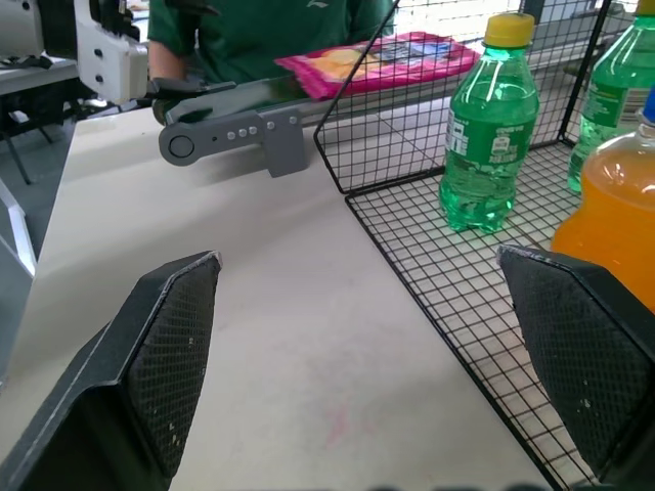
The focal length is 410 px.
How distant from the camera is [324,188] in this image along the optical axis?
39.7cm

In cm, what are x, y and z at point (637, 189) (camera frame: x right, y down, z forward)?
(13.4, -2.3, 16.8)

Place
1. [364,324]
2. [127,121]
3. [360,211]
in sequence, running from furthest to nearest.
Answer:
[127,121] > [360,211] > [364,324]

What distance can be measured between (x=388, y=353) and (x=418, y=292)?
0.187 ft

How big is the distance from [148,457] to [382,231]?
0.290 meters

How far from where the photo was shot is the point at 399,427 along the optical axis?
209mm

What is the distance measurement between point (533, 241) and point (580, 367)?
273 mm

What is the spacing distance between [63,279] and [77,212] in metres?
0.102

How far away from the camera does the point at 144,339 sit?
6.3 cm

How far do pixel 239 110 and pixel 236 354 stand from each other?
0.792ft

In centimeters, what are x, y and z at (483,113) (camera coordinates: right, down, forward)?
(11.1, -8.9, 27.1)

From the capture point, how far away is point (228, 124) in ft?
1.217

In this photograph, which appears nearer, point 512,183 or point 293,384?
point 293,384

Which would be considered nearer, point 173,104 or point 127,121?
point 173,104

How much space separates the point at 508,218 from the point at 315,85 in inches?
8.81

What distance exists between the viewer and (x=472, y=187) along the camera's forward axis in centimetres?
30.5

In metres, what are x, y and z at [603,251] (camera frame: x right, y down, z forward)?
(0.132, 0.003, 0.185)

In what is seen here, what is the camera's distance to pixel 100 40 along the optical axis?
0.272 metres

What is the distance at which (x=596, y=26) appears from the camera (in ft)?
1.255

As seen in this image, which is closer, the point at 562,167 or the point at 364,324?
the point at 364,324

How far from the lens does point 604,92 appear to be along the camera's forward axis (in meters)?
0.307

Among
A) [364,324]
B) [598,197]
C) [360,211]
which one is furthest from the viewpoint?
[360,211]

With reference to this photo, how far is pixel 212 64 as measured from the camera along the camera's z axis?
0.830 m
